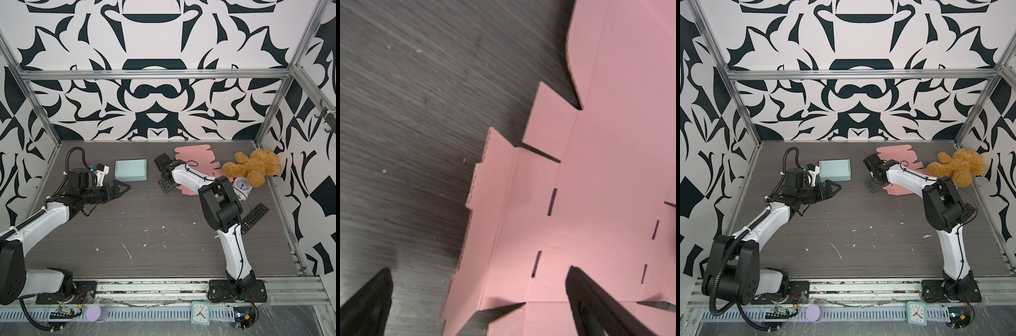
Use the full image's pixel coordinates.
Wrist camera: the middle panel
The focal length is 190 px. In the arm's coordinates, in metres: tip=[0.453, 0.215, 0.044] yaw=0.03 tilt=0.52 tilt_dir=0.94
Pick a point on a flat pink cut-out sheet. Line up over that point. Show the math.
Flat pink cut-out sheet: pixel (617, 175)
Where the gripper would land: (464, 250)
Error right in the image ≈ 0.138 m
Error up in the image ≈ 0.041 m
Image right, in the arm's axes = (cos(yaw), sin(yaw)) = (cos(0.03), sin(0.03)) = (1.000, 0.030)
Image up, in the arm's axes = (-sin(yaw), cos(yaw)) = (-0.030, 1.000)
Move = error right · image right + error up · image up = 0.138 · (1.000, 0.030) + 0.041 · (-0.030, 1.000) = (0.137, 0.045) m
New position = tip + move = (0.453, 0.215) + (0.137, 0.045) = (0.590, 0.260) m
Length of the move = √(0.137² + 0.045²) = 0.144 m
Lined up already (within 0.02 m)? 0.144 ≥ 0.02, so no
